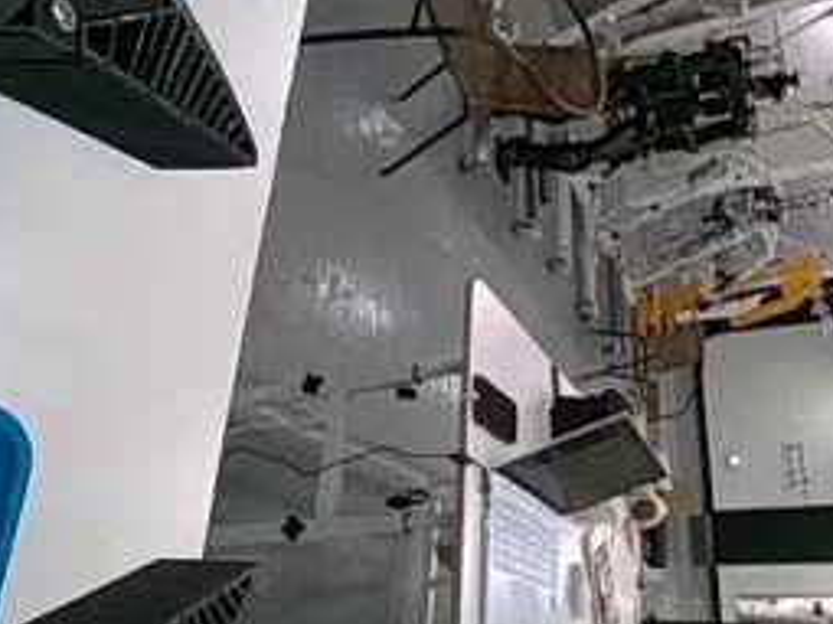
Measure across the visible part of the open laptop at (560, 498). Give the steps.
True span ≈ 35.2 cm
Endpoints: (483, 615), (615, 417)
Span in pixels = √((615 − 483)² + (615 − 417)²) = 238 px
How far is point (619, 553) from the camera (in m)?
1.79
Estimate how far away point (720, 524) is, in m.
9.35
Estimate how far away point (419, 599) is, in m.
2.28
